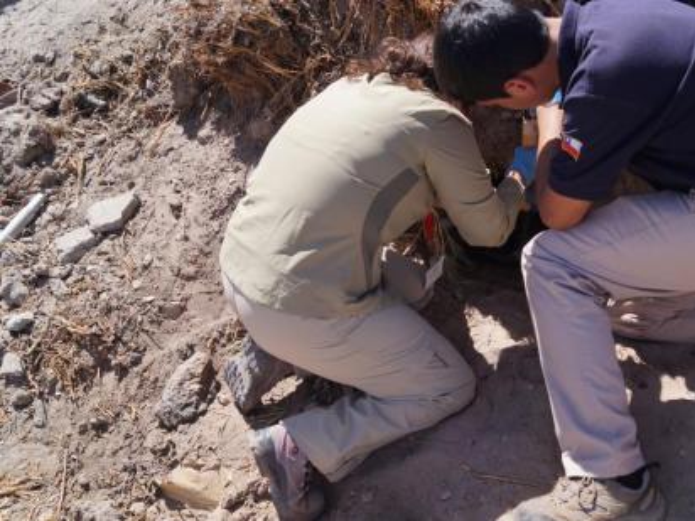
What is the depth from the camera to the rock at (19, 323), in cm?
384.6
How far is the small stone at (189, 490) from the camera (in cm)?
321.5
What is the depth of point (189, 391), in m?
3.447
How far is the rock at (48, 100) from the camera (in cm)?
455.7
